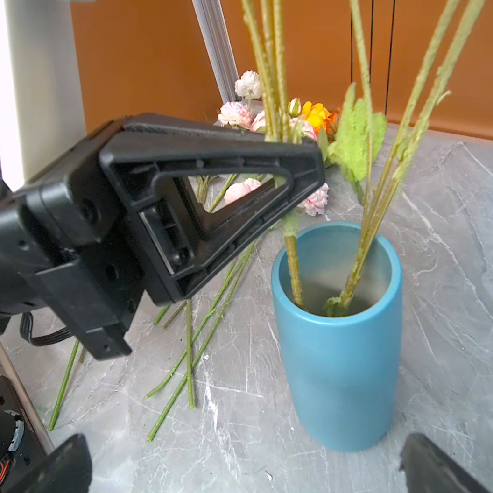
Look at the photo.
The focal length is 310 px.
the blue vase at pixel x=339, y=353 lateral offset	right 5.3cm
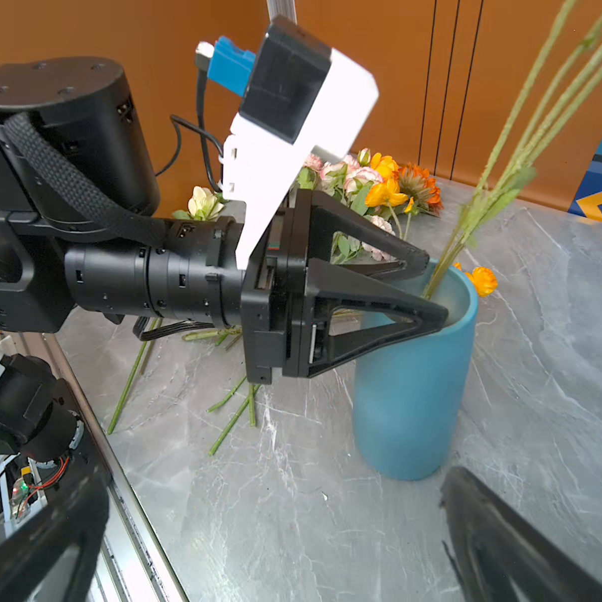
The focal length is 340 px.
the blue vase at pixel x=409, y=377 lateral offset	right 9.5cm
